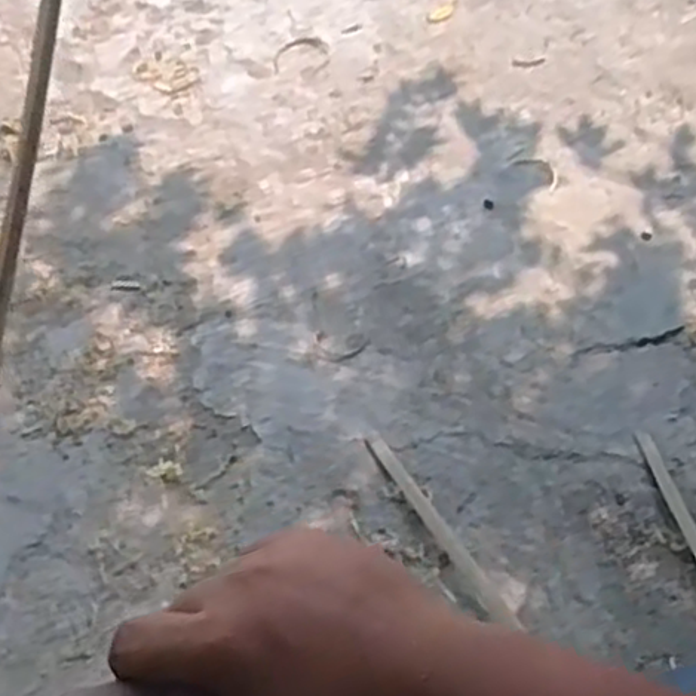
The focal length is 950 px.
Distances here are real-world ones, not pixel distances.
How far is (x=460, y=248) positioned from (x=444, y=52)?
0.561 meters

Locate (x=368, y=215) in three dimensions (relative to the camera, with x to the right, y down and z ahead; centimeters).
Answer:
(3.4, -18.4, 143.8)

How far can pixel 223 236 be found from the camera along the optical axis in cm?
140.6

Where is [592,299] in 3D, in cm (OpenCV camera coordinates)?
(33.4, -6.4, 129.6)

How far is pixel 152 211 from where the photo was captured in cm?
145.5

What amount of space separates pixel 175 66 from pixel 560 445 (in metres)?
1.028

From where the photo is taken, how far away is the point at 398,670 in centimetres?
33.4

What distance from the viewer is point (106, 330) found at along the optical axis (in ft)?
4.147

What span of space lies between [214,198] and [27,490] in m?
0.580

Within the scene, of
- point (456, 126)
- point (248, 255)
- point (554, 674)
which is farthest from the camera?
point (456, 126)

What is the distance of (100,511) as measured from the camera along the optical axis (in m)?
1.046

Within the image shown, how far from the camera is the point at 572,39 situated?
184.6 cm

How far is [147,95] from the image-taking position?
1.693 metres

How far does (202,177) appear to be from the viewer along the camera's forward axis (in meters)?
1.521

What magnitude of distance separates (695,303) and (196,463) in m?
0.697

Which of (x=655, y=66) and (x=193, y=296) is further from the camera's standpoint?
(x=655, y=66)

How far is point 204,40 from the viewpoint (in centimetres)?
182.8

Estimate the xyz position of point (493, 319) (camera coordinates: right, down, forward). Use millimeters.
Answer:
(194, -34, 1271)

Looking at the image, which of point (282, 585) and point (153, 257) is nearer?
point (282, 585)

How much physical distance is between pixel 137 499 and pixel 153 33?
1.078 meters

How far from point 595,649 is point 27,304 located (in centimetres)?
83.9

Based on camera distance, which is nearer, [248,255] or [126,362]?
[126,362]

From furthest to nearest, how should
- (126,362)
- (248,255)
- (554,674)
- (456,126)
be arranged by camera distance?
(456,126), (248,255), (126,362), (554,674)
